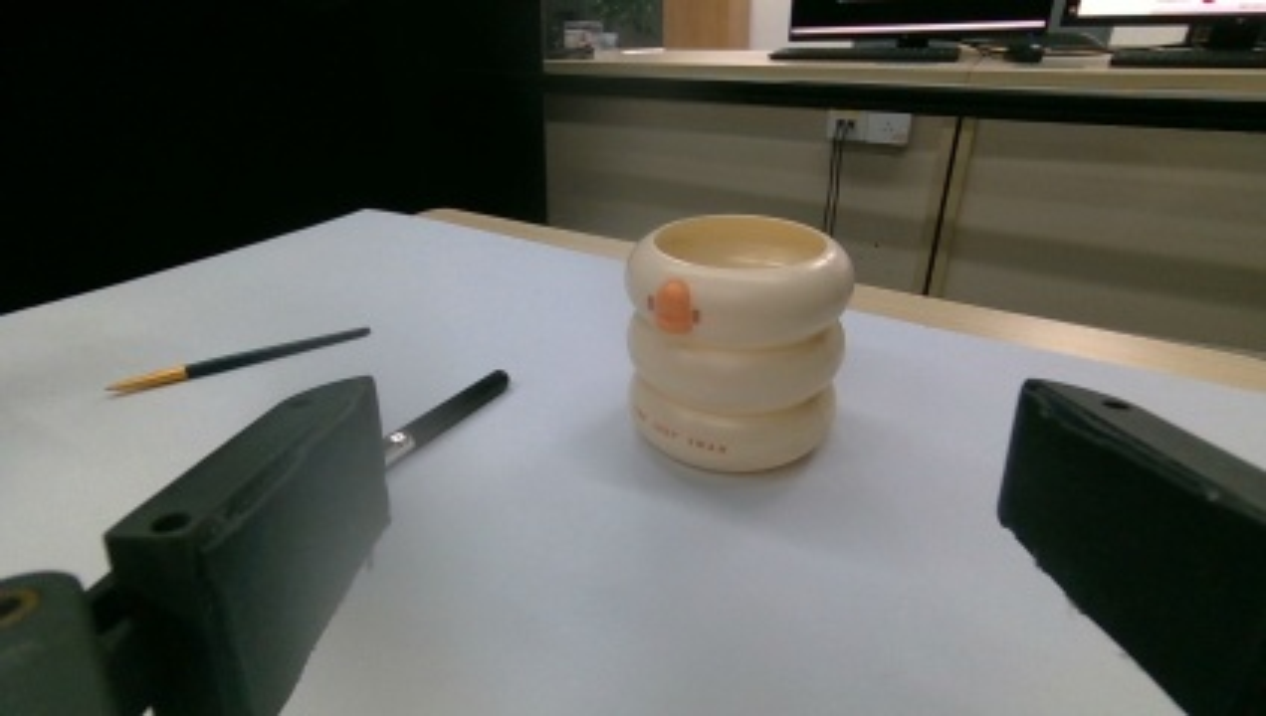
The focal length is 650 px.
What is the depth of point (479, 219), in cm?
75.3
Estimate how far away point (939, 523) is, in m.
0.268
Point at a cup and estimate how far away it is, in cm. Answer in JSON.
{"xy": [736, 275], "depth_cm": 25.8}
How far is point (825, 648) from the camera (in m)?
0.217
